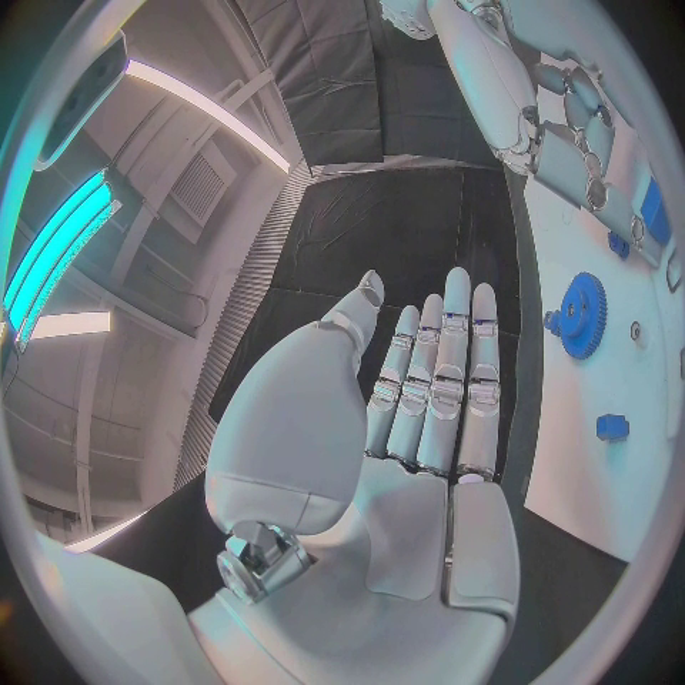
Please identify which of the spot at pixel <247, 267> and the spot at pixel <244, 341> is nearest the camera.
a) the spot at pixel <244, 341> b) the spot at pixel <247, 267>
a)

Depth-wise, which is further back, the spot at pixel <311, 151> or the spot at pixel <364, 378>?
a) the spot at pixel <364, 378> b) the spot at pixel <311, 151>
b)

i need the depth for the spot at pixel <296, 203>
a) 89.4cm b) 138.5cm
b)

Not the pixel distance, the real one: how far is the spot at pixel <247, 267> from the spot at pixel <311, 151>?
a) 48.8cm b) 87.4cm
b)

Figure out whether the spot at pixel <197, 274> or the spot at pixel <214, 398> is nearer the camera.
a) the spot at pixel <214, 398> b) the spot at pixel <197, 274>
a)

what's the real distance the spot at pixel <214, 398> to the spot at pixel <197, 274>
a) 29.7cm b) 56.4cm c) 106.9cm d) 15.7cm
c)

